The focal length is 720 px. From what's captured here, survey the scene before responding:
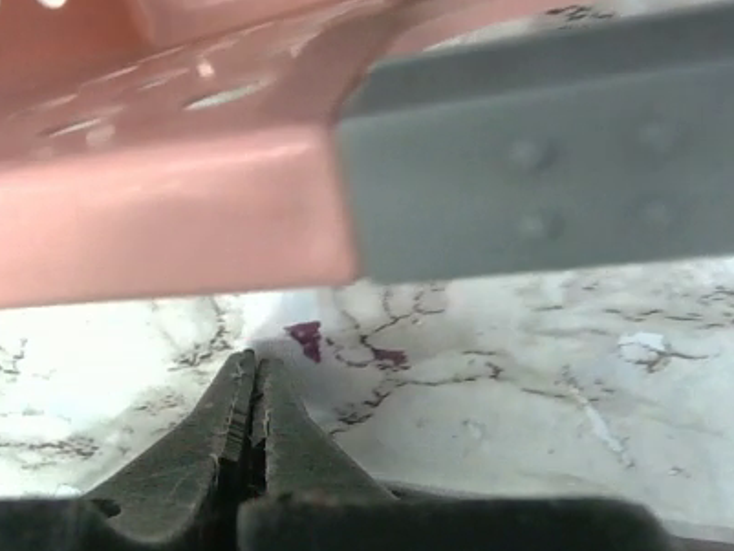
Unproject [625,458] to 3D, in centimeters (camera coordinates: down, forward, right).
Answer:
(3.5, 14.0, 4.8)

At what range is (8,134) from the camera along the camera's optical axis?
2.39 inches

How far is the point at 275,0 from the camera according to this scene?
4.73 inches

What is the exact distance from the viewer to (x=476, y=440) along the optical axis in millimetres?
145

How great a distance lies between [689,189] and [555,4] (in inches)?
1.36

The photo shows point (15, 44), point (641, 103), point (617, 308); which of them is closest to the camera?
point (641, 103)

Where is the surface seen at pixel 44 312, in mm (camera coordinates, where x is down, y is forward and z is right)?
(8, 157, -73)

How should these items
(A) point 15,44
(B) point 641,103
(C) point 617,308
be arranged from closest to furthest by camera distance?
(B) point 641,103
(A) point 15,44
(C) point 617,308

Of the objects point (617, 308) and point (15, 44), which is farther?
point (617, 308)

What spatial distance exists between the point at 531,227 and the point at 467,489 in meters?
0.119

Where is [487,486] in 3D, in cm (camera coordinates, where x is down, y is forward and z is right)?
(4.3, 14.9, 2.4)

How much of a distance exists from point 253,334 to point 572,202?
11.3cm

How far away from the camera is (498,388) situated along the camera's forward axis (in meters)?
0.140

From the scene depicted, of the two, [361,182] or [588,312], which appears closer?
[361,182]

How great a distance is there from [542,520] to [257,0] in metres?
0.108

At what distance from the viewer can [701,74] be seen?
37mm

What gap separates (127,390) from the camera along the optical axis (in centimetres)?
16.0

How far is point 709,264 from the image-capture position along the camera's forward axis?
0.123 metres

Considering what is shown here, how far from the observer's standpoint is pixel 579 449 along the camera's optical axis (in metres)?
0.141

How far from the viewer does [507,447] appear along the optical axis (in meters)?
0.144

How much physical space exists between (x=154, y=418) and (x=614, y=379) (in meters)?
0.098

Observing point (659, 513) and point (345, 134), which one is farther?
point (659, 513)
